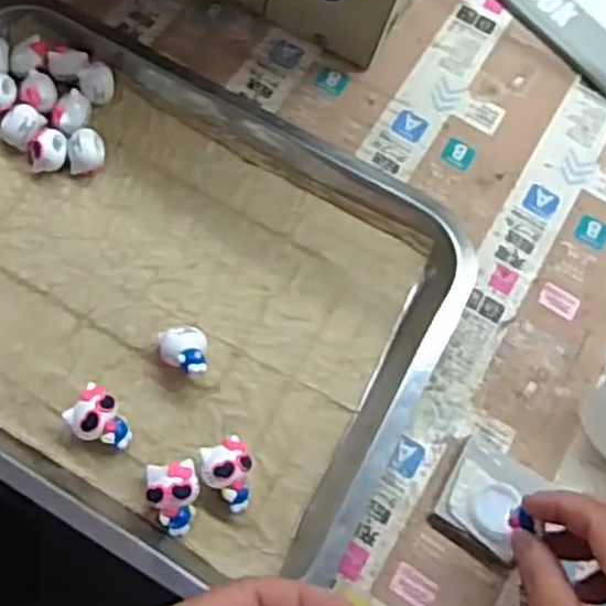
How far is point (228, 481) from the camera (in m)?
0.399
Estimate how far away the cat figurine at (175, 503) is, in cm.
40.5
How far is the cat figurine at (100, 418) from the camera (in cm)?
41.4
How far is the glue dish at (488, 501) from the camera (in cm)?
42.5
